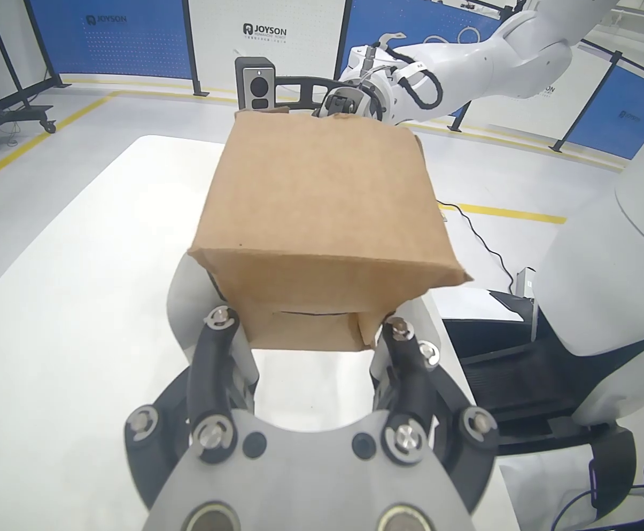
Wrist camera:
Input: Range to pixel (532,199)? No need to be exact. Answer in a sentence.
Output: I'd estimate 2.1m.
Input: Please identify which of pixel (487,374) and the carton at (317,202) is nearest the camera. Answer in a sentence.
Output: The carton at (317,202) is nearer the lens.
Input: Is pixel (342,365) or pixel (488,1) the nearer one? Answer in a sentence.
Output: The nearer one is pixel (342,365).
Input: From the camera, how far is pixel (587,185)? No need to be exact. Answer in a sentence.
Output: That's 2.6m.
